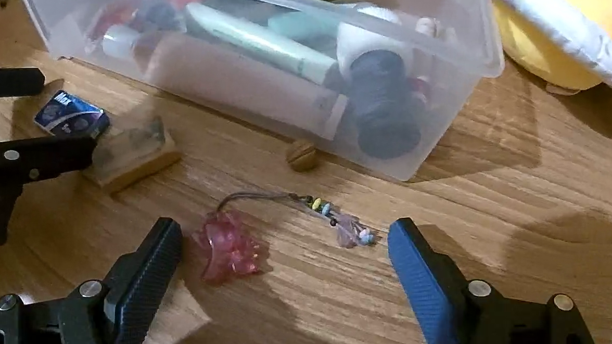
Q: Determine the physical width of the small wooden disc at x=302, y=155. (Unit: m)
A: 0.014 m
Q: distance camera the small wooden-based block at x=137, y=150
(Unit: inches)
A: 5.3 in
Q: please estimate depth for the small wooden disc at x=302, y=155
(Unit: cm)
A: 13.8 cm
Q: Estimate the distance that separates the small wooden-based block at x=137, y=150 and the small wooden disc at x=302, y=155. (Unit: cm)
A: 7.5 cm
